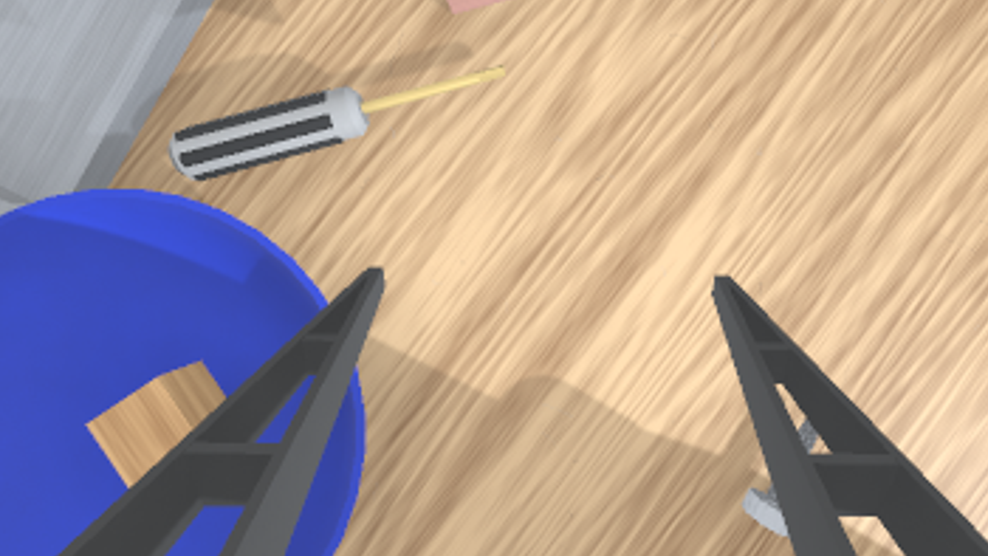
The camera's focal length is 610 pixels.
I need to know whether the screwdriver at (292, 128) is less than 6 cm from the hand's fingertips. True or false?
False.
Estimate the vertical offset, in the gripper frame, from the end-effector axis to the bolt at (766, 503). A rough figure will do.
Jog 11 cm down.
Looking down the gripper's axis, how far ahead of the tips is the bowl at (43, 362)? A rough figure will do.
That'd be 5 cm.
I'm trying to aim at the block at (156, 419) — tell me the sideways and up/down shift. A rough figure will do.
Shift it 13 cm to the left and 7 cm down.
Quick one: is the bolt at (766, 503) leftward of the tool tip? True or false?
False.
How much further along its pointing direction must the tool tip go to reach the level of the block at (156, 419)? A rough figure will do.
Roughly 2 cm.
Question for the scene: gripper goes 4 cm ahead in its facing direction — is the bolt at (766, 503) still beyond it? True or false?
False.
